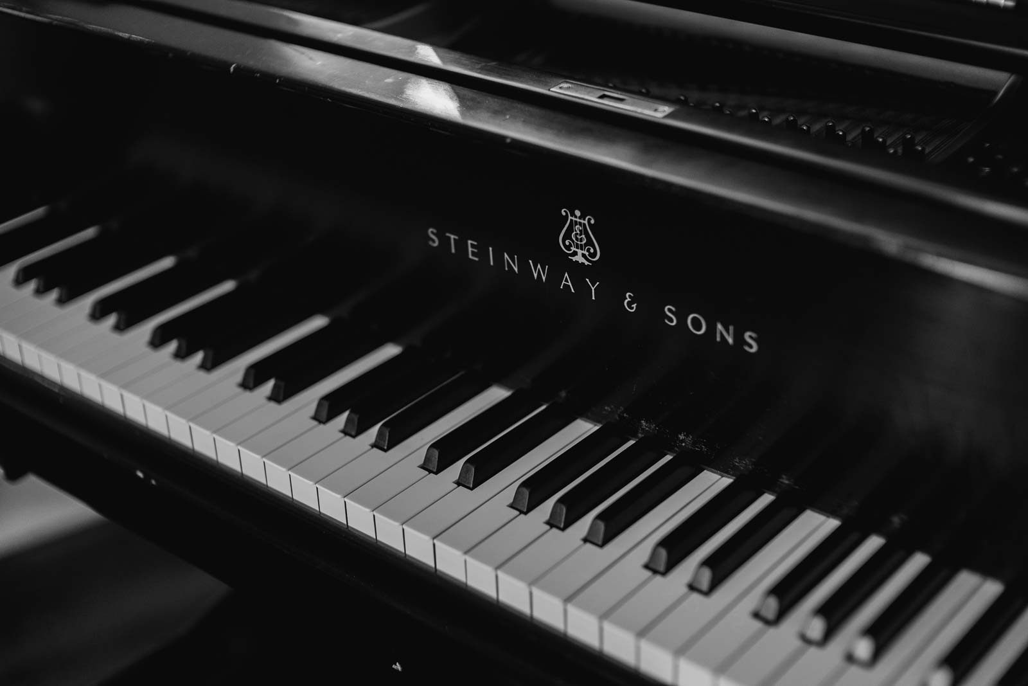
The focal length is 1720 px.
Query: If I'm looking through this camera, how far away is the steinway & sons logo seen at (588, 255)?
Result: 93.7 cm
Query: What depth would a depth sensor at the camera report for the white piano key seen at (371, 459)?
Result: 97.1 cm
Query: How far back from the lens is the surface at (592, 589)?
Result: 86.9 cm
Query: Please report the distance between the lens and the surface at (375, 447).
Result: 98.0 cm
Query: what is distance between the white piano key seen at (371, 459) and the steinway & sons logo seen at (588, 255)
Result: 16.9 cm
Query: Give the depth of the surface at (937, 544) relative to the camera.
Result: 86.9 cm
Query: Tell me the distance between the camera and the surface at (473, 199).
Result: 97.6 cm
